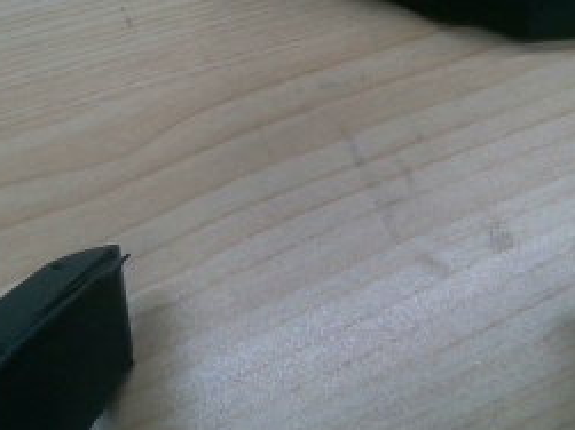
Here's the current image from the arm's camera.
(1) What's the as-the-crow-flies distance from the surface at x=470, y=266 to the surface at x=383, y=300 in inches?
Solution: 0.8 in.
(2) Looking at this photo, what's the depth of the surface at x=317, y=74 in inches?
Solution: 5.4 in.
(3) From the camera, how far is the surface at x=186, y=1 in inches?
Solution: 5.9 in.
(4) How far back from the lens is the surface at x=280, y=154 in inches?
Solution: 4.9 in.
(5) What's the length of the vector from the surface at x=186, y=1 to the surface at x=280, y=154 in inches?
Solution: 2.4 in.
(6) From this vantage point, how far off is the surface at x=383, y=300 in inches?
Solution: 4.2 in.
